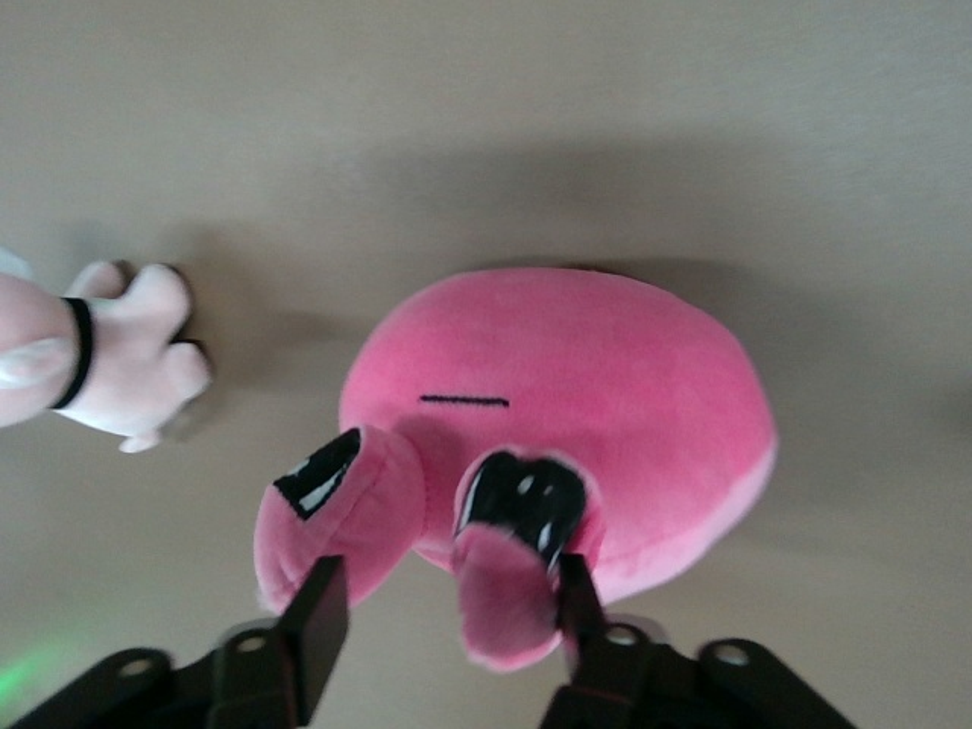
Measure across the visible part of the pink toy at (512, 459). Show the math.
True size ≈ 15.1 cm
Edges: (341, 413), (735, 521)
Size in pixels = √((735 - 341)² + (521 - 413)²) = 409 px
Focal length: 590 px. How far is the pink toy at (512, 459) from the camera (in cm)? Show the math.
Depth = focal length · true size / size in pixels = 590 · 15.1 / 409 = 21.8 cm
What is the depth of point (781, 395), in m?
0.286
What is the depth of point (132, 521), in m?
0.535
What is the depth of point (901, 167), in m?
0.238
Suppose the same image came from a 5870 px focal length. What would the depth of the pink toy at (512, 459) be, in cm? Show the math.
Depth = focal length · true size / size in pixels = 5870 · 15.1 / 409 = 216.7 cm
